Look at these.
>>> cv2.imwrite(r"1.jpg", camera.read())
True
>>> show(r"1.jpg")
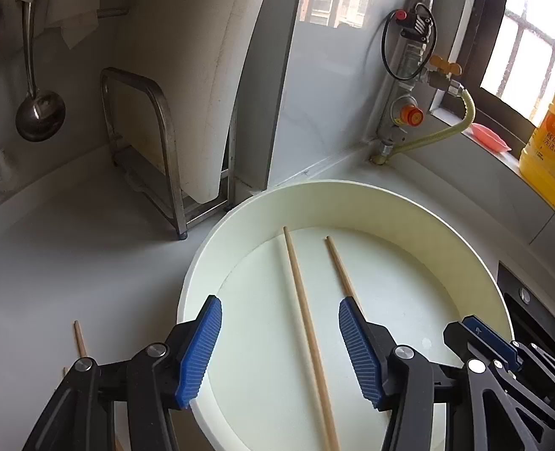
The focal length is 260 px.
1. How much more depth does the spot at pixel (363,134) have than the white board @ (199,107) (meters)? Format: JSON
{"result_m": 0.258}
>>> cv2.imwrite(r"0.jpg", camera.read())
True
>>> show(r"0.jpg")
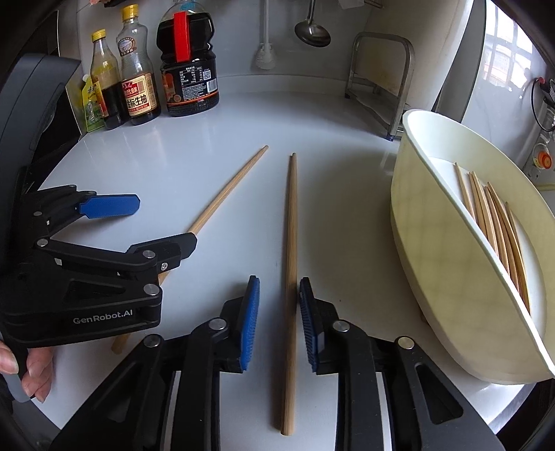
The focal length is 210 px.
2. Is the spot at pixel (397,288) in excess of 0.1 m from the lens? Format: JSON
{"result": true}
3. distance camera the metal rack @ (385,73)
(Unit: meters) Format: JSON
{"result_m": 0.235}
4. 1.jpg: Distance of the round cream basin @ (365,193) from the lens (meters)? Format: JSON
{"result_m": 0.265}
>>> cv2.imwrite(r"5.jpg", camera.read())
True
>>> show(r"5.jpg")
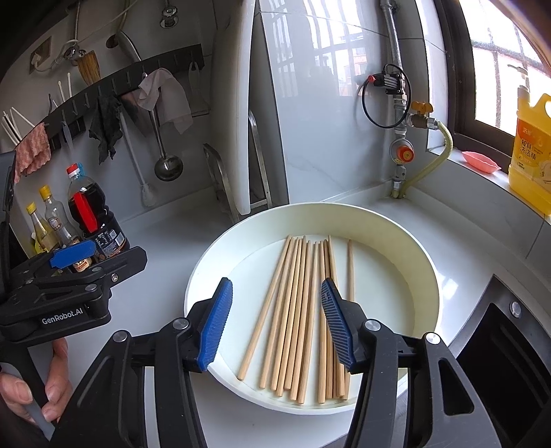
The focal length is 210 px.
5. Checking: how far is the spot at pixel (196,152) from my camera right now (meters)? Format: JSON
{"result_m": 0.494}
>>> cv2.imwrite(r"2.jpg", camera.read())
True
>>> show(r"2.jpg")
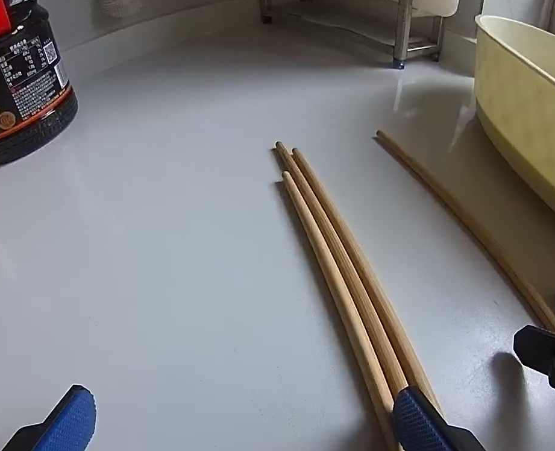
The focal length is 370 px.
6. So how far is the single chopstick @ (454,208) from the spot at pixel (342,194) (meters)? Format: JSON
{"result_m": 0.064}
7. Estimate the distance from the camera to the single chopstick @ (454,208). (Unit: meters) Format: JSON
{"result_m": 0.189}
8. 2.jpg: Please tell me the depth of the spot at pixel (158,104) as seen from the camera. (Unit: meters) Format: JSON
{"result_m": 0.279}
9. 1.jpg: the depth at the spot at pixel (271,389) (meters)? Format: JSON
{"result_m": 0.164}
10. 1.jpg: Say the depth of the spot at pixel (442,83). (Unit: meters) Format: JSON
{"result_m": 0.303}
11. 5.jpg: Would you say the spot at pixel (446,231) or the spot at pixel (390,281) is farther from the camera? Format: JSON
{"result": "spot at pixel (446,231)"}
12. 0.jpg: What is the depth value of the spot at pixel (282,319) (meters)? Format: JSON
{"result_m": 0.119}
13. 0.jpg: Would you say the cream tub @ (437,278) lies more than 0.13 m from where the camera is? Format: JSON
{"result": false}
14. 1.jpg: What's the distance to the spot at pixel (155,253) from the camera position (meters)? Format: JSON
{"result_m": 0.263}
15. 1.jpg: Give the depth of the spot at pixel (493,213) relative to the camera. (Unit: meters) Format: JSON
{"result_m": 0.368}
